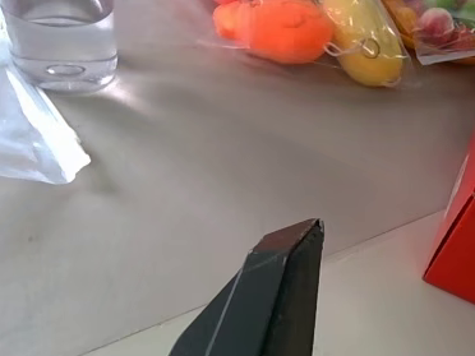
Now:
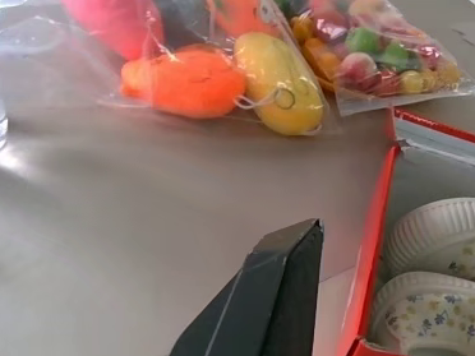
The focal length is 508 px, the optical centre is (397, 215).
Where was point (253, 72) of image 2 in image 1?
[342, 20]
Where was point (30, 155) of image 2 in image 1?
[136, 88]
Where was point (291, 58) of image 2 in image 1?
[375, 9]
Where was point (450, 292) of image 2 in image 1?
moved
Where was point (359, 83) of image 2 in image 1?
[438, 38]
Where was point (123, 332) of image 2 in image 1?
[232, 254]
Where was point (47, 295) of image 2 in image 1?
[163, 216]
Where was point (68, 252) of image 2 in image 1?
[177, 178]
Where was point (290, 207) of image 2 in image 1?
[375, 152]
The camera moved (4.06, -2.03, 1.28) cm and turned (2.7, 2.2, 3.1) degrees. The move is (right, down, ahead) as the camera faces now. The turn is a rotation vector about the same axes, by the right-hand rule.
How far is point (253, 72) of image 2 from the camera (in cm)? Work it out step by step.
In image 1: (342, 20)
Lens distortion: small
Corrected for the turn = (342, 20) rotated by (-2.7, -2.2, -3.1) degrees = (314, 50)
Shift in x = 314 - 253 = 61 px
Pixels from centre = 314 - 397 = -83 px
Depth = (focal length · move right - pixels from centre · move ahead) / shift = (508 · 4.06 - (-83) · 1.28) / 61 = (2062.48 - (-106.24)) / 61 = 2168.72 / 61 = 35.6 cm
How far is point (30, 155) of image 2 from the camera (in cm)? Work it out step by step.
In image 1: (136, 88)
Lens distortion: too large to triangulate
Depth by eye ≈ 30.7 cm
